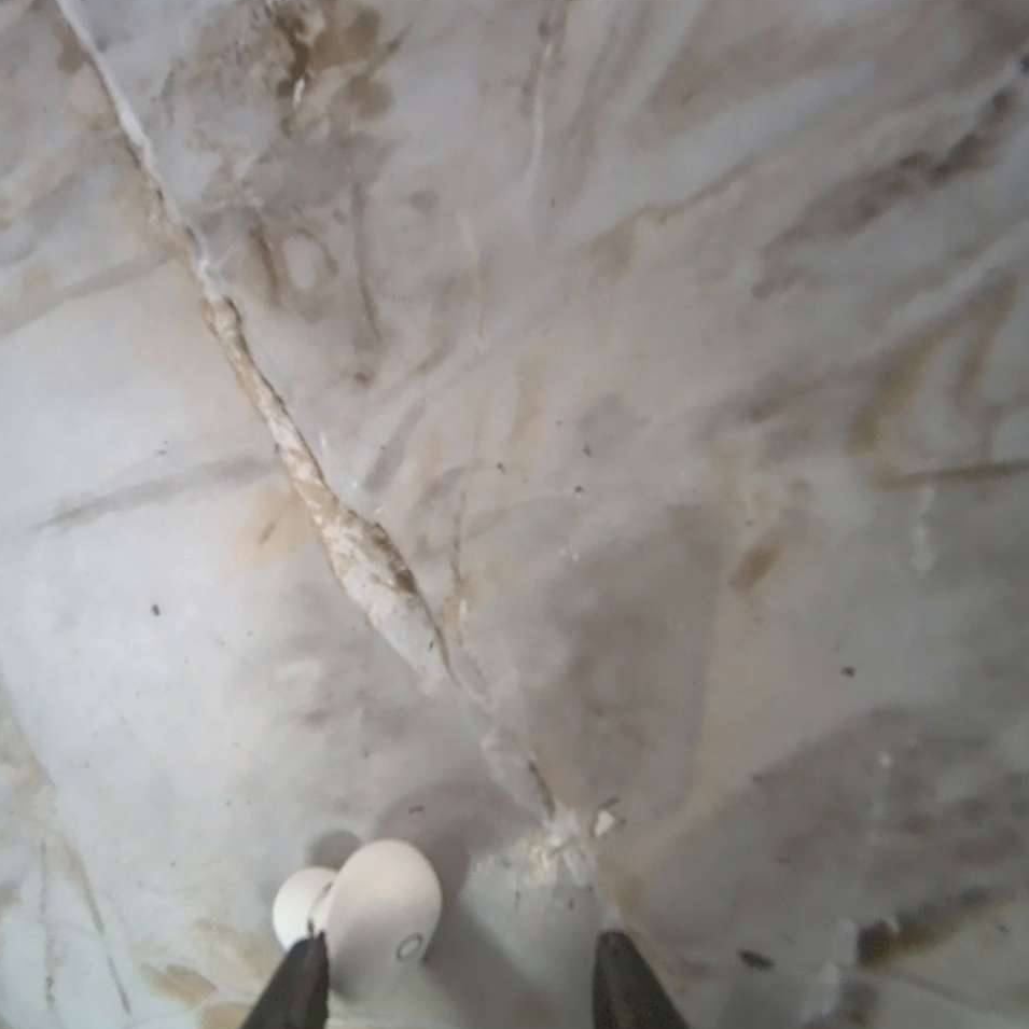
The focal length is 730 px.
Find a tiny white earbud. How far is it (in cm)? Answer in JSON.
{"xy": [388, 907], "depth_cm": 9.9}
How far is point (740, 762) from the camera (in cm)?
9.0
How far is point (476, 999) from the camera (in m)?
0.10
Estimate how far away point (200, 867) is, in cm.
12.6
